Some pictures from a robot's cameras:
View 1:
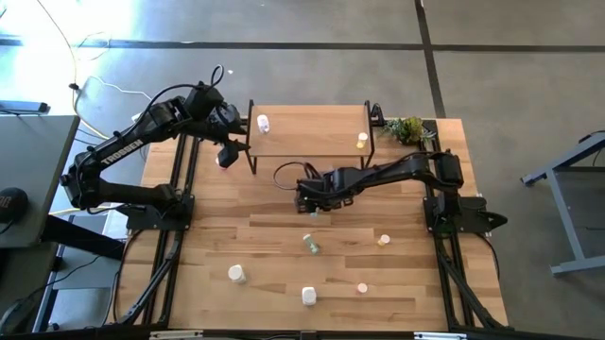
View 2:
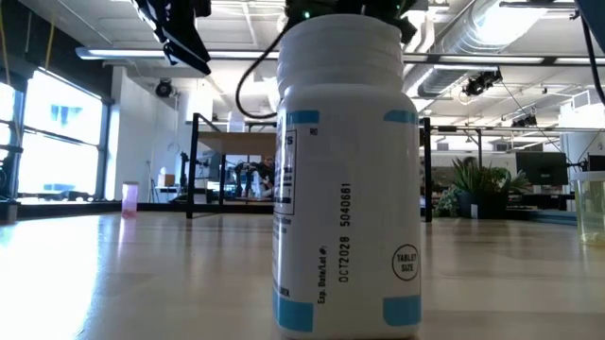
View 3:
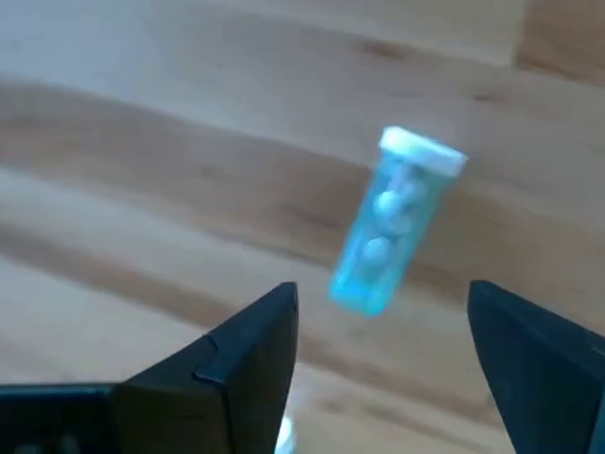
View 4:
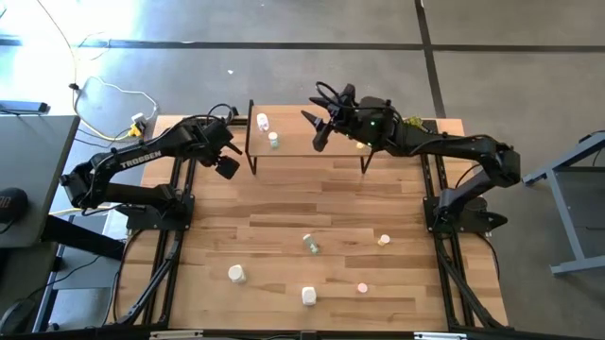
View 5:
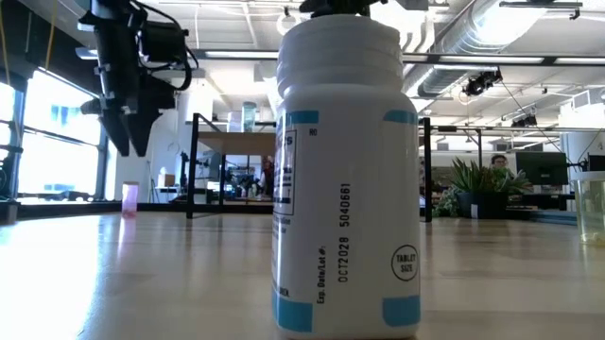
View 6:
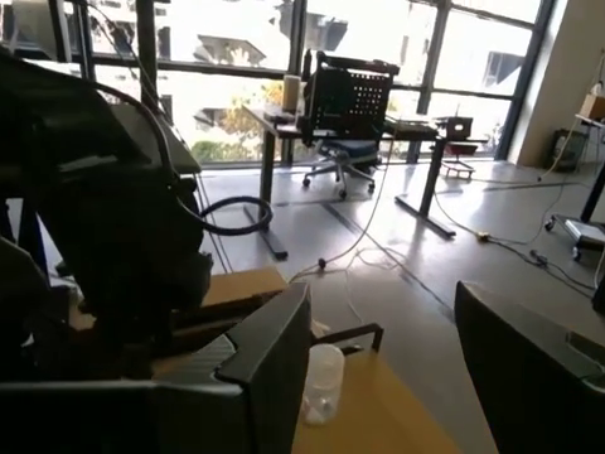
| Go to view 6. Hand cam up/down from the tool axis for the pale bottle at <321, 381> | Down. |
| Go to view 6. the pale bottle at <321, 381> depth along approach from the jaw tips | 16.9 cm. |
